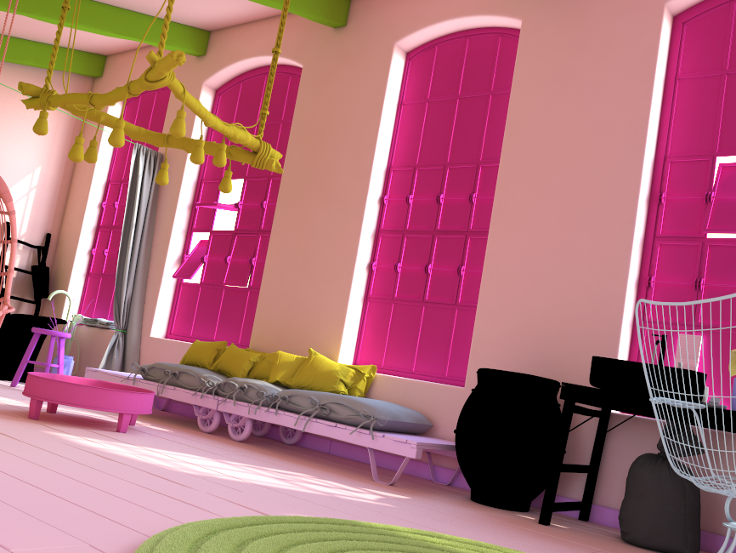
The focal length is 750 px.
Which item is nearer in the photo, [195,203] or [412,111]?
[412,111]

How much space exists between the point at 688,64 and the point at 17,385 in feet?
21.4

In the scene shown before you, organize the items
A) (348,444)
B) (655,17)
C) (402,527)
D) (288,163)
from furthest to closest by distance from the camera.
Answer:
1. (288,163)
2. (348,444)
3. (655,17)
4. (402,527)

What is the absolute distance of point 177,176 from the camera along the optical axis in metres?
8.19

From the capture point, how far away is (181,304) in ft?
26.4

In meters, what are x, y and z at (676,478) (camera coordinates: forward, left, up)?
(4.05, -1.66, -1.09)

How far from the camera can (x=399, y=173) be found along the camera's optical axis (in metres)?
6.62

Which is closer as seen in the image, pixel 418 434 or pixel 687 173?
pixel 687 173

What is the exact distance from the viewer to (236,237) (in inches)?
305

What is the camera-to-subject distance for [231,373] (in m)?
6.32

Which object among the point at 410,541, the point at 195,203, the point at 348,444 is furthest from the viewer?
the point at 195,203

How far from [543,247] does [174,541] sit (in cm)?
379

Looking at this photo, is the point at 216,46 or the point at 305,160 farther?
the point at 216,46

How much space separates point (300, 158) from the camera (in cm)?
709

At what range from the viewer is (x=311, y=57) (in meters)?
7.30

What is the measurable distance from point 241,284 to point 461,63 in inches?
117

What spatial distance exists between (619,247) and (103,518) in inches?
147

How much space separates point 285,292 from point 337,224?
2.61 ft

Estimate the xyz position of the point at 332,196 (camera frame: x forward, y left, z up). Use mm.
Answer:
(6740, 315, 716)

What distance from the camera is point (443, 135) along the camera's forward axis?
6422 millimetres

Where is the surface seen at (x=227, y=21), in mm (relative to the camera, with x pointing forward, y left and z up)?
(7987, 1484, 2683)

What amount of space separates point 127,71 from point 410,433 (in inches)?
244

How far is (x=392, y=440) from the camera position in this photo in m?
4.84
